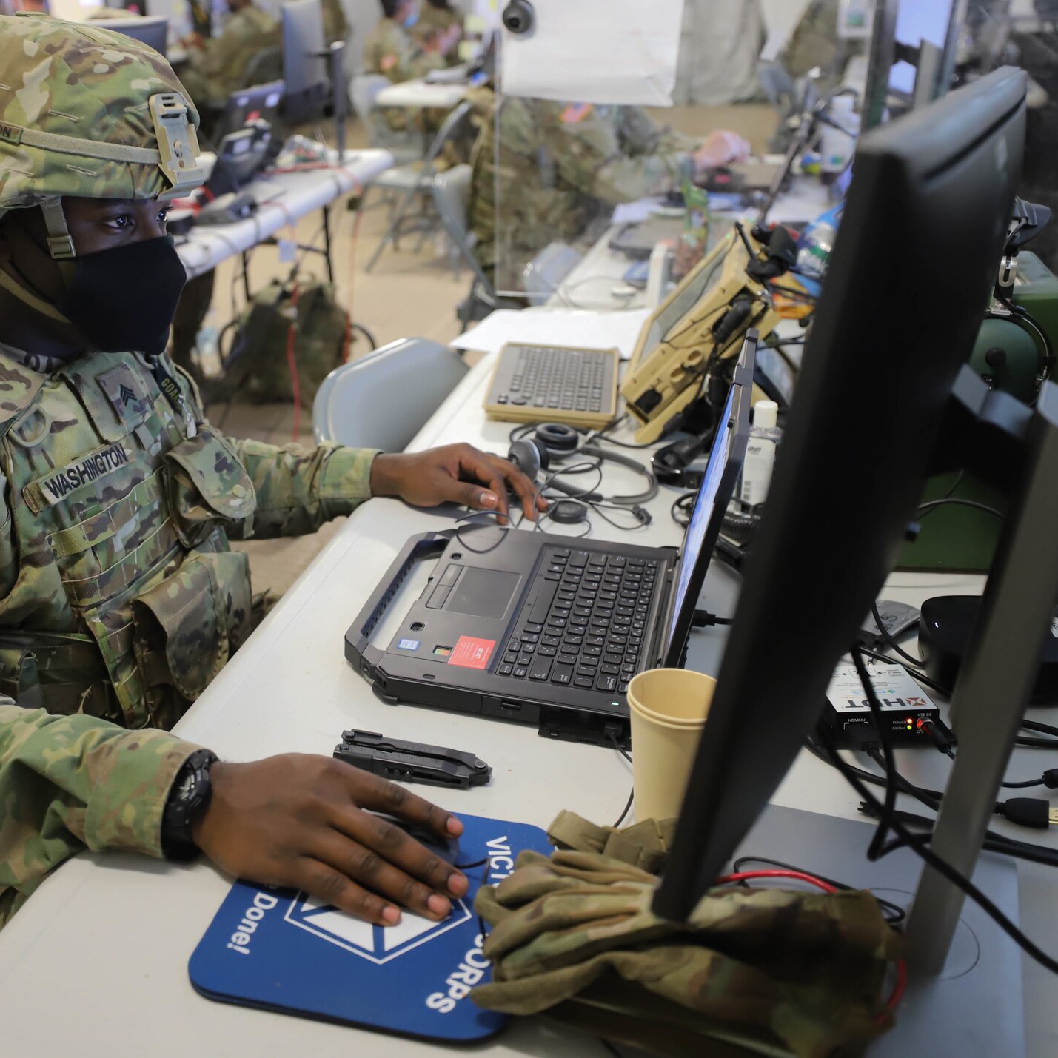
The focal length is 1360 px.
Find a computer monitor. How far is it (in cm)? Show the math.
Location: (855, 448)
Opposite edges: (683, 916), (991, 75)
Size in pixels = √((991 − 683)² + (916 − 75)²) = 896 px
Physical size ≈ 38.8 cm
Distance = focal length × physical size / size in pixels = 1360 × 38.8 / 896 = 58.9 cm
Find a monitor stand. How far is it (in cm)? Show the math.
Location: (971, 956)
Opposite edges: (781, 805), (1024, 1050)
Size in pixels = √((1024 − 781)² + (1050 − 805)²) = 345 px
Physical size ≈ 20.4 cm
Distance = focal length × physical size / size in pixels = 1360 × 20.4 / 345 = 80.4 cm
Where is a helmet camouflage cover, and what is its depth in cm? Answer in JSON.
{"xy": [42, 122], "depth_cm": 109.3}
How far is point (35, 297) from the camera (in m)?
1.174
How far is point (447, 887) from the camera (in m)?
0.859
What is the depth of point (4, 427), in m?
1.123
